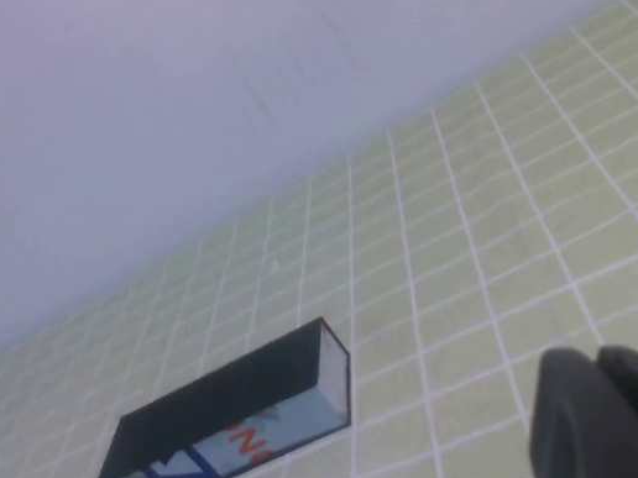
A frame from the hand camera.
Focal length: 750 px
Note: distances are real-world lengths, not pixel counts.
how far point (228, 415) from point (413, 297) -> 156 mm
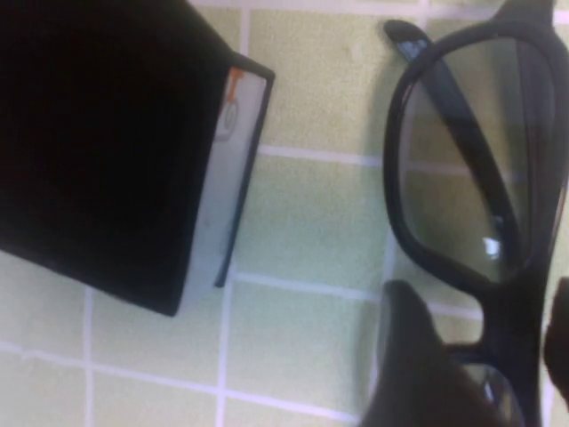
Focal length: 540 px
how far point (402, 275) from point (114, 217) -> 84 mm
